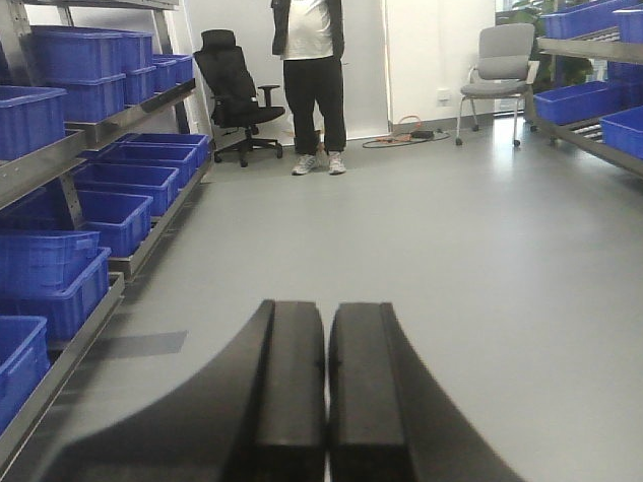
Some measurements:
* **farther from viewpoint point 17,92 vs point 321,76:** Point 321,76
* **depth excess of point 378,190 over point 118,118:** 1.12 metres
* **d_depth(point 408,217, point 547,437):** 1.37 metres
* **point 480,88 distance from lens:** 3.78 metres
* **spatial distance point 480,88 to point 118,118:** 2.78 metres
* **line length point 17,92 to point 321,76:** 2.19 metres
